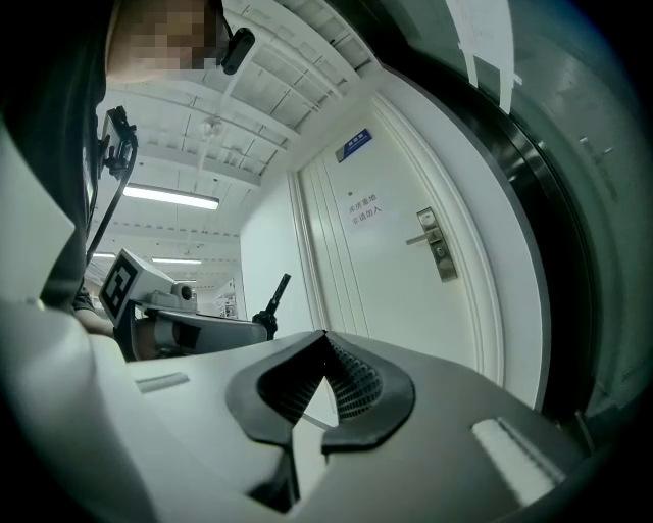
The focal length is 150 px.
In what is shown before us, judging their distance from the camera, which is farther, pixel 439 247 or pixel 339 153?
pixel 339 153

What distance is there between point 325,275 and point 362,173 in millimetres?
692

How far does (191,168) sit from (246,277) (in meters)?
1.535

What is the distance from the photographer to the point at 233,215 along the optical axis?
8.515ft

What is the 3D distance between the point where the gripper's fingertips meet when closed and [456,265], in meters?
0.681

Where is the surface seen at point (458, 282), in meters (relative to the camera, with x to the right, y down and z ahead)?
(0.548, 0.106, 0.509)

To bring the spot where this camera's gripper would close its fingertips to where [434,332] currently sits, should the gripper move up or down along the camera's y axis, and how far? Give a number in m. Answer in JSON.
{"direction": "down", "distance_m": 0.278}

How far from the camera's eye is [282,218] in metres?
1.385

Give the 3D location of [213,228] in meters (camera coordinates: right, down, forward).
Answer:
(-2.319, -0.592, 2.807)

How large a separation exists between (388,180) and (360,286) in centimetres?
60.5

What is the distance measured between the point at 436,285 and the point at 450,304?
10.2 cm

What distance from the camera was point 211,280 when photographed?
151.11 inches

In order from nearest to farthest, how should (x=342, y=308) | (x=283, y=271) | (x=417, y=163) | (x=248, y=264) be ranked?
(x=417, y=163), (x=342, y=308), (x=283, y=271), (x=248, y=264)

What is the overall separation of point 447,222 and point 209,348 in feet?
2.539

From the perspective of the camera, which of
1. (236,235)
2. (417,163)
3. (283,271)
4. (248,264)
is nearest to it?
(417,163)

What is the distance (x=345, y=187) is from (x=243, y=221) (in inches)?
73.22

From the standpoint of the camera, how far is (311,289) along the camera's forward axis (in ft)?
3.377

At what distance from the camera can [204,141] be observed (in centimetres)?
121.0

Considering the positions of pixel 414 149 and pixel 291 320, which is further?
pixel 291 320

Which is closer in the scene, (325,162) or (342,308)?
(342,308)

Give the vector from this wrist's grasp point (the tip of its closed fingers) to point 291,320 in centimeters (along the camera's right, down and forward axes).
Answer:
(-25.8, 45.7, 106.1)

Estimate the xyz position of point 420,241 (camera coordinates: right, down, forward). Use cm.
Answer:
(44.0, -6.8, 63.5)

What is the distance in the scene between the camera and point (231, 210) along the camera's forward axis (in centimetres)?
248.1

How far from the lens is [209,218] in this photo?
2475 millimetres

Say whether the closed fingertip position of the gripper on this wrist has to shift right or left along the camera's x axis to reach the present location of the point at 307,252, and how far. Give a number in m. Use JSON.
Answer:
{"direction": "left", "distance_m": 0.113}

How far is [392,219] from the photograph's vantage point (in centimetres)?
73.6

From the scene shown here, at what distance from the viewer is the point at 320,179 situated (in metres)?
1.123
